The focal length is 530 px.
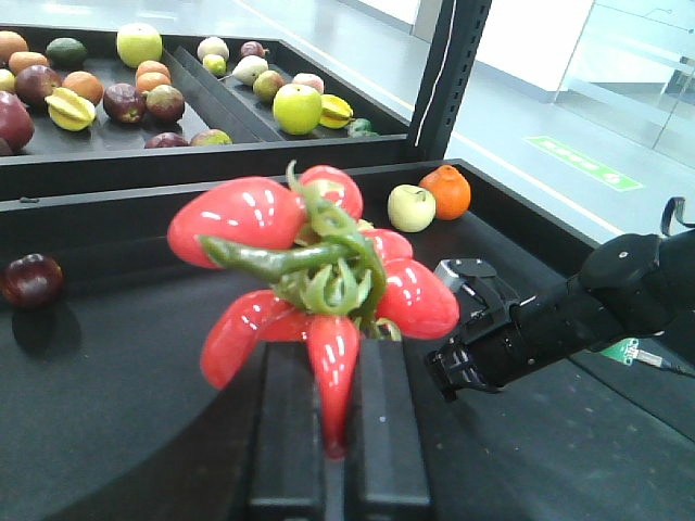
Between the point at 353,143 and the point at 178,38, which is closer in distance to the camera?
the point at 353,143

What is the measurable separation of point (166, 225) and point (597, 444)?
0.614m

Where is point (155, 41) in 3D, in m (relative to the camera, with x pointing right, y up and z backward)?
(-0.444, 0.484, -1.337)

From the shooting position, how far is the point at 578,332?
453 mm

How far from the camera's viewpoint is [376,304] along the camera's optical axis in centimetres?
12.9

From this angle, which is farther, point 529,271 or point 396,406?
point 529,271

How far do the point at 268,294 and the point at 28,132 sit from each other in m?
0.899

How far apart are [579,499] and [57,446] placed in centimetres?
49.4

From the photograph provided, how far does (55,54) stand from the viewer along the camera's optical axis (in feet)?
4.070

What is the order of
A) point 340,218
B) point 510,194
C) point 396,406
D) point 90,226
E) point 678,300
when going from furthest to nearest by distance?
1. point 510,194
2. point 90,226
3. point 678,300
4. point 340,218
5. point 396,406

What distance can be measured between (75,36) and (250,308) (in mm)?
1432

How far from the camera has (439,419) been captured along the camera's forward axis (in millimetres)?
89

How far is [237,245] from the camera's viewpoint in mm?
119

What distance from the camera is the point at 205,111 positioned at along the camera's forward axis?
3.823ft

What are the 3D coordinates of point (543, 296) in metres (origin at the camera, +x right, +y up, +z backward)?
(0.188, -0.054, -0.482)

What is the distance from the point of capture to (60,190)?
783 millimetres

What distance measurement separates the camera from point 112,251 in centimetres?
73.4

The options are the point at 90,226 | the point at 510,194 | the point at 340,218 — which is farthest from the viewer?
the point at 510,194

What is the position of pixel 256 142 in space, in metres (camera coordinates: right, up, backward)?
(-0.138, 0.167, -0.950)

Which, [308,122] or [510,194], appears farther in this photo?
[308,122]

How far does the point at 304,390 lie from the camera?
3.76 inches

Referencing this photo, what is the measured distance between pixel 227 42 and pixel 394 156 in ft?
2.339

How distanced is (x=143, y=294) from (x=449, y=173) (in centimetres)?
55.1
